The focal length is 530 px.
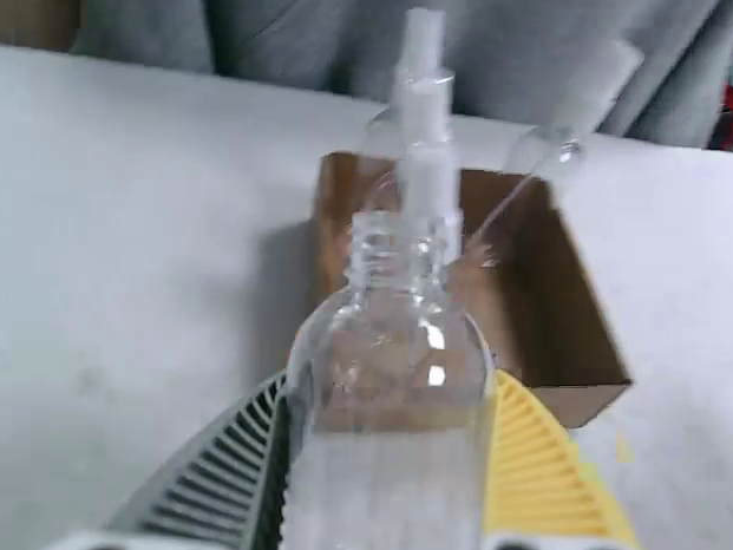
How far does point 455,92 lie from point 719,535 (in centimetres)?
43.2

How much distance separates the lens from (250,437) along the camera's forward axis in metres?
0.099

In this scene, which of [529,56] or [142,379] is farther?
[529,56]

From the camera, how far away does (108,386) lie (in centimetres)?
28.3

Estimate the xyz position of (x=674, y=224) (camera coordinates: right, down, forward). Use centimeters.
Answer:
(26.5, -4.3, 45.7)

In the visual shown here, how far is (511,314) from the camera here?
1.221 feet

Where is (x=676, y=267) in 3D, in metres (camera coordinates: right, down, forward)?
(0.247, -0.006, 0.421)

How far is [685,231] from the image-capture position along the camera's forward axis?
451mm

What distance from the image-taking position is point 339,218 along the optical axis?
0.370 m

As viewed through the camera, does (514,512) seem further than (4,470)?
No

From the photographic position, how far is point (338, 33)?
0.473 m

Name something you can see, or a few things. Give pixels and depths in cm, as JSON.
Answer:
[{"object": "uncapped bottle", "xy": [388, 333], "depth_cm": 10.5}]

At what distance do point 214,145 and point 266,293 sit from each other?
0.146 meters

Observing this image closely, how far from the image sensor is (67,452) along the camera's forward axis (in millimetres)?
260

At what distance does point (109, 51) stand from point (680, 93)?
549 millimetres

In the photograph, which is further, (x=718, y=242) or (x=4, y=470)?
(x=718, y=242)

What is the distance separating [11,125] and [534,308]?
407 mm

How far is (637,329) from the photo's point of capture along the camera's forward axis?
1.231 feet
